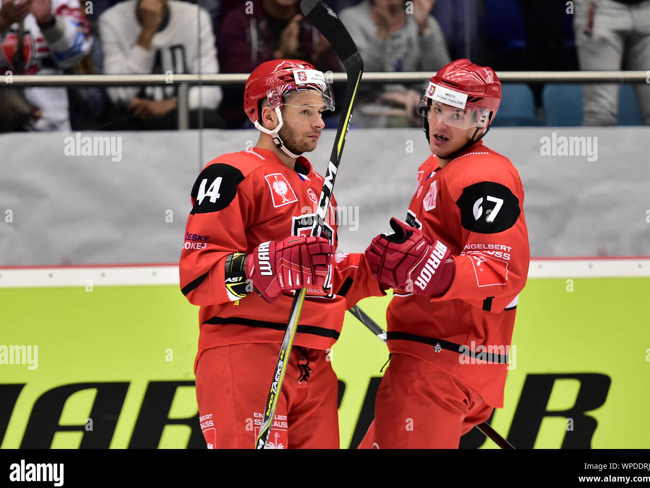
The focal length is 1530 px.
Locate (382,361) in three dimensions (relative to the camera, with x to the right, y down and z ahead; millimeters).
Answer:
(264, 543, 7082)

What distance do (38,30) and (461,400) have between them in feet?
10.9

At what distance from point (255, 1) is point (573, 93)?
1.61 metres

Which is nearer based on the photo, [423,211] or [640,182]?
[423,211]

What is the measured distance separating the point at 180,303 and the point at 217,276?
2.69 metres

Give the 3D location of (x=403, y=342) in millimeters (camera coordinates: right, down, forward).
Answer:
(254, 318, 4953)

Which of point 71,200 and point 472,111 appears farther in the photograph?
point 71,200

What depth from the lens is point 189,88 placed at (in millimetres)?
7306

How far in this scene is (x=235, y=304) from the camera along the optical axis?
4700 mm

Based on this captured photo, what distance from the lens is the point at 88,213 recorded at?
7.21 meters

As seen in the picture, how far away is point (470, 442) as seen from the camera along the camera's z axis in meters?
7.14

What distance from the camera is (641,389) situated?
7.23m

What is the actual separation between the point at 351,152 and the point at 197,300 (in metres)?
2.87

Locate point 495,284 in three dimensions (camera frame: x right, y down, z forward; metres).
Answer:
(0.50, 0.12, 4.48)

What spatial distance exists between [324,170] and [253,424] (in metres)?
2.69

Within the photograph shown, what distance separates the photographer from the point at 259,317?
471cm

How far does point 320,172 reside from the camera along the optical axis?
7.05 metres

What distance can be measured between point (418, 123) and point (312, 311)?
274cm

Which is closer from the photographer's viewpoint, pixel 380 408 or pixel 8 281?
pixel 380 408

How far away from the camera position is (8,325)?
7.02m

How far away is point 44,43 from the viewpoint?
7234 mm
